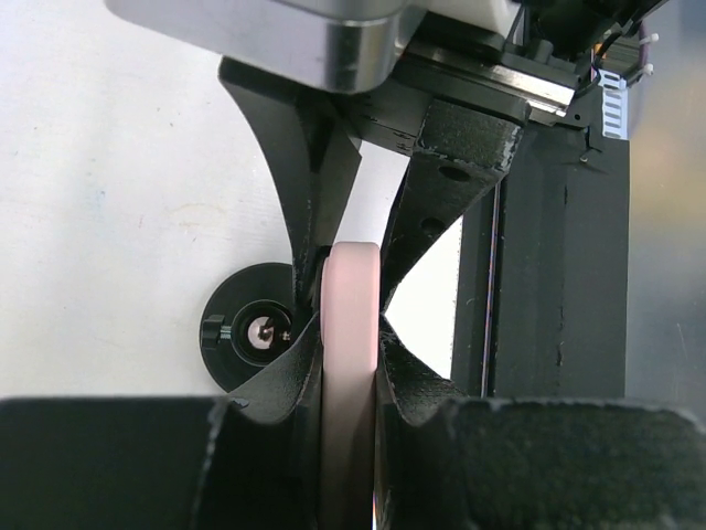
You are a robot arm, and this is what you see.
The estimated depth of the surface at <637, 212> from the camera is 42.1 cm.
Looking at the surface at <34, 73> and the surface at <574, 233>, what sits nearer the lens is the surface at <34, 73>.
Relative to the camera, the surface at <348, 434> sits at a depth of 9.0 cm.
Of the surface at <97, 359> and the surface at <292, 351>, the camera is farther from the surface at <97, 359>.
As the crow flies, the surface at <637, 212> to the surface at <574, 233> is 7.7 cm.
